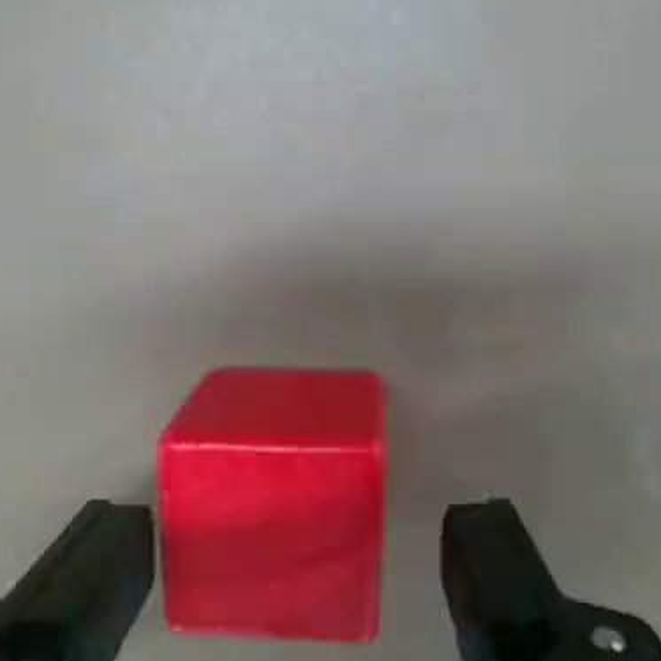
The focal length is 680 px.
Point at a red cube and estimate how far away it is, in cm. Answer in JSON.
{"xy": [272, 452], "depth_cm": 12.7}
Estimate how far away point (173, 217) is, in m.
0.18
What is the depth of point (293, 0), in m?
0.17
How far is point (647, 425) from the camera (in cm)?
18.8
